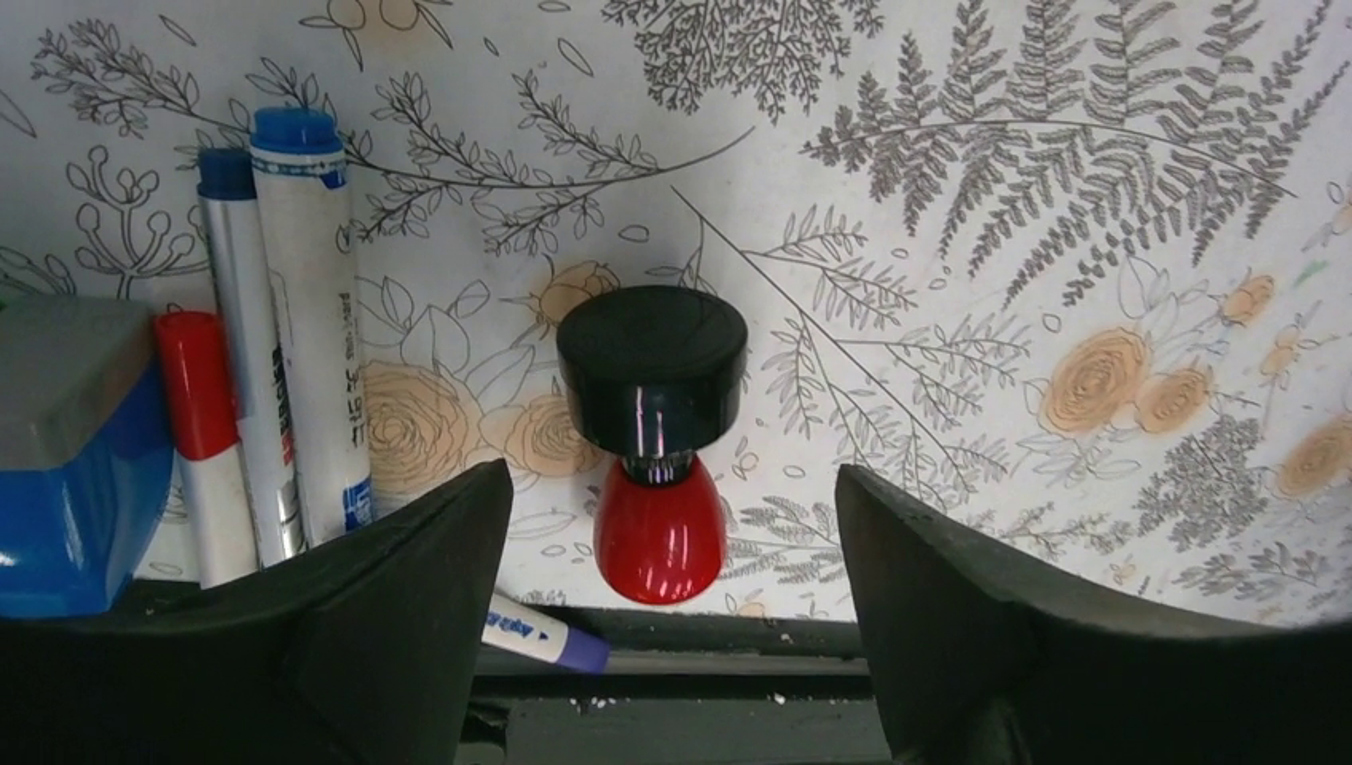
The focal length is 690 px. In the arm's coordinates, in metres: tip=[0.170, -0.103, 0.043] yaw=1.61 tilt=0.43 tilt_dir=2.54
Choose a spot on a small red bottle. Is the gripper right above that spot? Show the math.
Small red bottle: pixel (657, 541)
Where the gripper would land: (660, 455)
Error right in the picture: about -0.001 m
Error up in the picture: about -0.023 m
Picture right, in the arm's axes = (cos(yaw), sin(yaw)) = (cos(1.61), sin(1.61)) = (-0.039, 0.999)
Picture up, in the arm's axes = (-sin(yaw), cos(yaw)) = (-0.999, -0.039)
Move = error right * picture right + error up * picture up = -0.001 * (-0.039, 0.999) + (-0.023) * (-0.999, -0.039) = (0.023, 0.000) m
Target = tip + move = (0.170, -0.103) + (0.023, 0.000) = (0.193, -0.103) m
Length of the move = sqrt(0.023^2 + 0.000^2) = 0.023 m
Lined up (within 0.02 m)? 0.023 >= 0.02, so no
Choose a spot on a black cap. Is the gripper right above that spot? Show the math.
Black cap: pixel (651, 372)
Where the gripper would land: (660, 455)
Error right in the picture: about -0.004 m
Error up in the picture: about 0.027 m
Picture right, in the arm's axes = (cos(yaw), sin(yaw)) = (cos(1.61), sin(1.61)) = (-0.039, 0.999)
Picture up, in the arm's axes = (-sin(yaw), cos(yaw)) = (-0.999, -0.039)
Move = error right * picture right + error up * picture up = -0.004 * (-0.039, 0.999) + 0.027 * (-0.999, -0.039) = (-0.027, -0.005) m
Target = tip + move = (0.170, -0.103) + (-0.027, -0.005) = (0.143, -0.108) m
Length of the move = sqrt((-0.027)^2 + (-0.005)^2) = 0.027 m
Lined up (within 0.02 m)? 0.027 >= 0.02, so no
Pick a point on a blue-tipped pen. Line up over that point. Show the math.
Blue-tipped pen: pixel (544, 639)
Where the gripper would land: (660, 455)
Error right in the picture: about -0.030 m
Error up in the picture: about -0.085 m
Picture right, in the arm's axes = (cos(yaw), sin(yaw)) = (cos(1.61), sin(1.61)) = (-0.039, 0.999)
Picture up, in the arm's axes = (-sin(yaw), cos(yaw)) = (-0.999, -0.039)
Move = error right * picture right + error up * picture up = -0.030 * (-0.039, 0.999) + (-0.085) * (-0.999, -0.039) = (0.086, -0.027) m
Target = tip + move = (0.170, -0.103) + (0.086, -0.027) = (0.256, -0.130) m
Length of the move = sqrt(0.086^2 + (-0.027)^2) = 0.090 m
Lined up before the move (within 0.02 m)? 0.090 >= 0.02, so no
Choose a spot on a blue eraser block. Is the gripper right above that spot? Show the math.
Blue eraser block: pixel (70, 480)
Where the gripper would land: (660, 455)
Error right in the picture: about -0.103 m
Error up in the picture: about 0.021 m, after correcting for the viewing angle (in raw pixels, the point is below the landing spot)
Picture right, in the arm's axes = (cos(yaw), sin(yaw)) = (cos(1.61), sin(1.61)) = (-0.039, 0.999)
Picture up, in the arm's axes = (-sin(yaw), cos(yaw)) = (-0.999, -0.039)
Move = error right * picture right + error up * picture up = -0.103 * (-0.039, 0.999) + 0.021 * (-0.999, -0.039) = (-0.017, -0.104) m
Target = tip + move = (0.170, -0.103) + (-0.017, -0.104) = (0.153, -0.207) m
Length of the move = sqrt((-0.017)^2 + (-0.104)^2) = 0.105 m
Lined up (within 0.02 m)? 0.105 >= 0.02, so no
